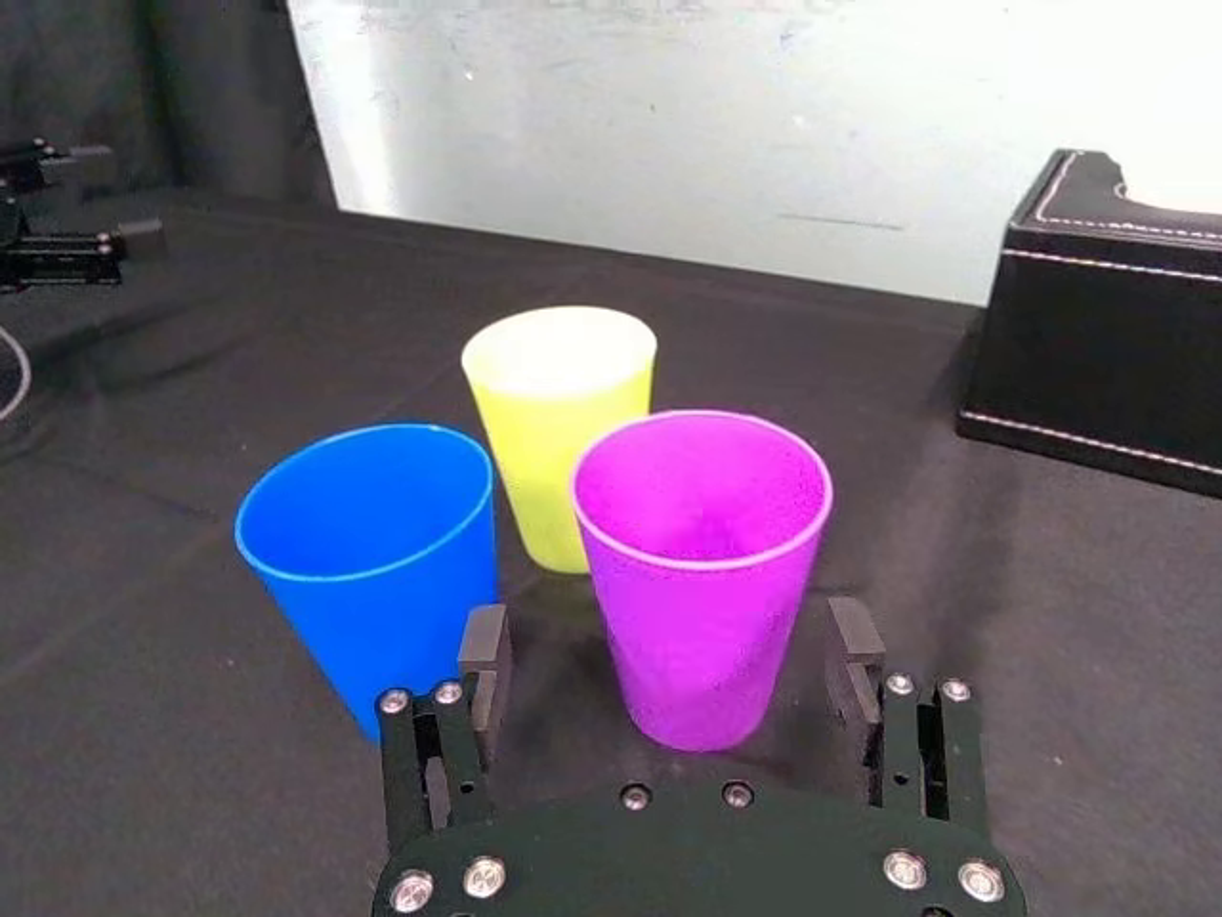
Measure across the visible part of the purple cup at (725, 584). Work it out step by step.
Physical size: about 9.1 cm
Edge pixels: (682, 411), (759, 721)
Size in pixels = sqrt((759 - 682)^2 + (721 - 411)^2) = 319 px
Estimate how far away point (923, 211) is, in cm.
66.6
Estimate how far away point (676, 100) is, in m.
0.736
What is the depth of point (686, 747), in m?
0.215
